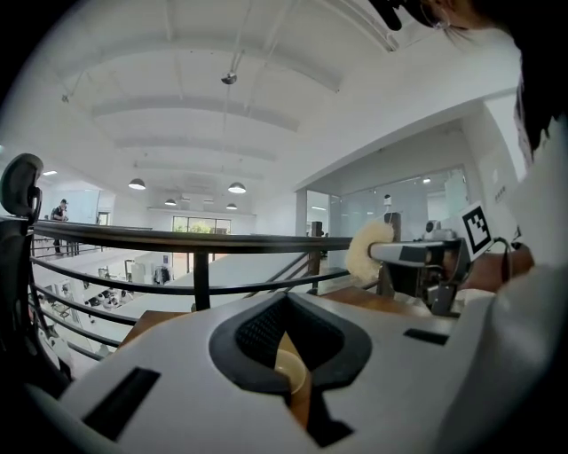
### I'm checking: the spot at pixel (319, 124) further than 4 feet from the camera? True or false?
true

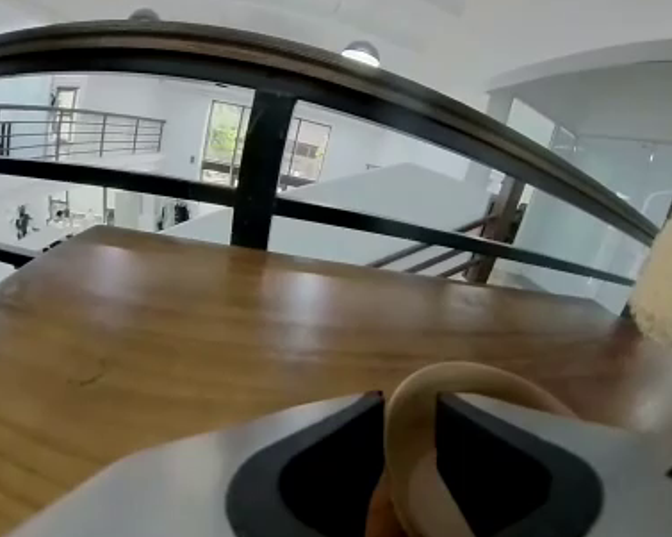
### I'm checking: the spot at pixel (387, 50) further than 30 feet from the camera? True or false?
false

